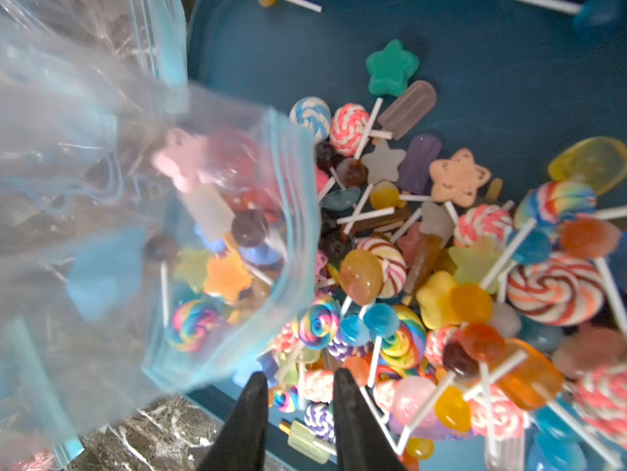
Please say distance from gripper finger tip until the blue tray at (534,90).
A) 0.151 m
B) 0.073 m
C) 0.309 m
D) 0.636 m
A) 0.151 m
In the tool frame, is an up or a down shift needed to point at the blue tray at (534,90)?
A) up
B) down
A) up
